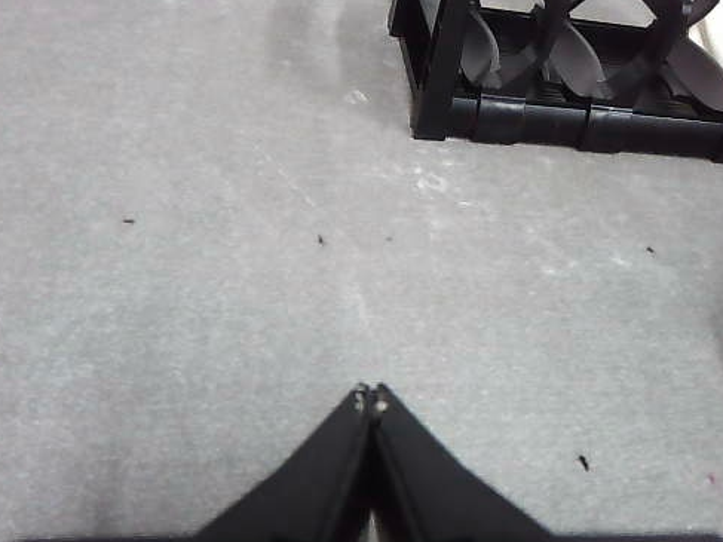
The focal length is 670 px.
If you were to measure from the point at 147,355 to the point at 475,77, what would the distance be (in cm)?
21.1

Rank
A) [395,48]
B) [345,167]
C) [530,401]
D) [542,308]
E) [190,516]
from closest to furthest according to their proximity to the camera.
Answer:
[190,516]
[530,401]
[542,308]
[345,167]
[395,48]

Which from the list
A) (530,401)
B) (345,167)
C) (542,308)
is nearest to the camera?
(530,401)

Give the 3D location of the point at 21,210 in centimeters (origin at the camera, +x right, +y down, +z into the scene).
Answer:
(-12.6, -2.3, 25.3)

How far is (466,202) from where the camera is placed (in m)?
0.300

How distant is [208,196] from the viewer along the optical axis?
275 mm

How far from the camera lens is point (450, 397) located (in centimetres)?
22.5

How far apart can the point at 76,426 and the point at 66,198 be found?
102mm

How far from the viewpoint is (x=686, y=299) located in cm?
27.8

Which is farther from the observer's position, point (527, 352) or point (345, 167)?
point (345, 167)

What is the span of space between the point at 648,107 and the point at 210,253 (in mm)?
257

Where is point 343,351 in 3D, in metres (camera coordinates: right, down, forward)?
(-0.006, 0.028, 0.231)

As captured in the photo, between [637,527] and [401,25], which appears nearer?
[637,527]

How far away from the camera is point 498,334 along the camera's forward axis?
0.813 feet

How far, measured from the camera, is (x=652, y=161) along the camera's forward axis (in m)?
0.349

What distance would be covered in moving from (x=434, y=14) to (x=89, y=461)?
0.256 metres

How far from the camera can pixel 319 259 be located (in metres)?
0.261

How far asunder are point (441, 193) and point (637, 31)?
0.688ft

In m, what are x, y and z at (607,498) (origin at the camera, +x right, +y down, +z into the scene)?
(0.076, 0.070, 0.208)

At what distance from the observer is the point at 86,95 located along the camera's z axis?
12.18 inches

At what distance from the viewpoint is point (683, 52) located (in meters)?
0.399

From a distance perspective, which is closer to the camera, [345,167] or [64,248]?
[64,248]

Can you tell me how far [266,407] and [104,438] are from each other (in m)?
0.047
